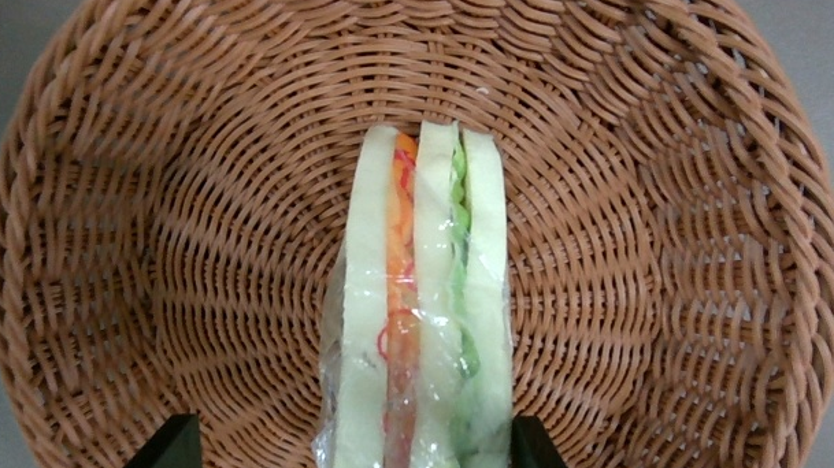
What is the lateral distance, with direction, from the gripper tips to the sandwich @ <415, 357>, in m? right: 0.016m
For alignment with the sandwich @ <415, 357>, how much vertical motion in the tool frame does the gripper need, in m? up: 0.028m
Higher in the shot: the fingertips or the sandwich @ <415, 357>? the sandwich @ <415, 357>
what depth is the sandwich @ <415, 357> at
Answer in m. 0.142m
